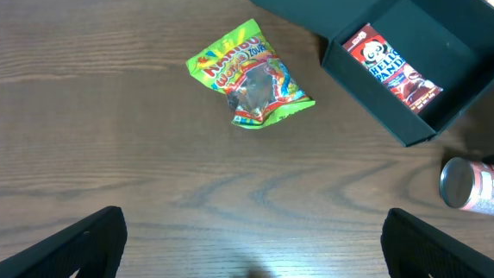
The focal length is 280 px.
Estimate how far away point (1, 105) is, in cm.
47.4
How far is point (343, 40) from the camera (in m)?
0.411
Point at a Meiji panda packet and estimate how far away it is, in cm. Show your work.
Position in the image: (366, 46)
Opposite edges: (355, 35), (430, 102)
Size in the image = sqrt((430 - 355)^2 + (102 - 35)^2) = 101 px
True size: about 13.8 cm
Distance = focal length * true size / size in the image = 280 * 13.8 / 101 = 38.3 cm
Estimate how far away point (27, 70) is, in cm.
48.7
